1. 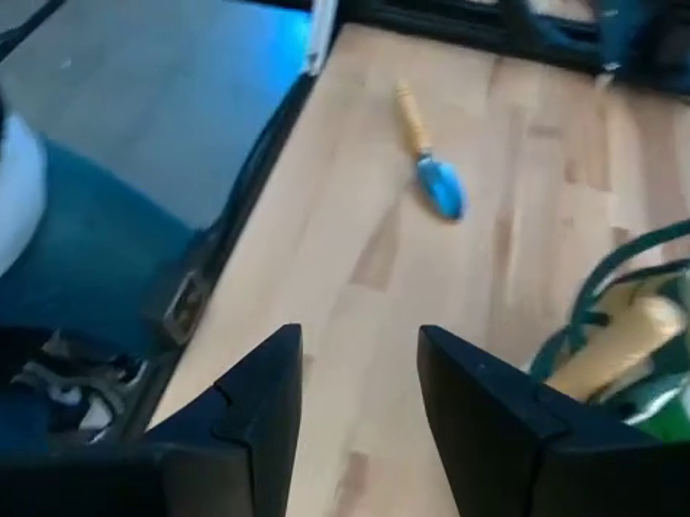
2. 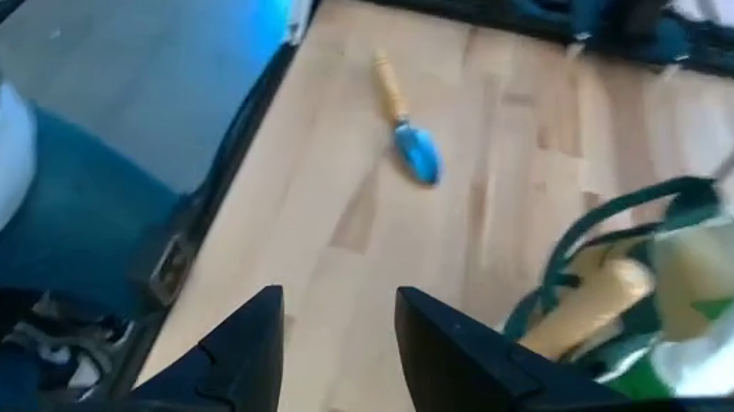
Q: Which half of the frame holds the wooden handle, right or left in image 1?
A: Right.
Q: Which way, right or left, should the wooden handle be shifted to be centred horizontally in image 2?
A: Left.
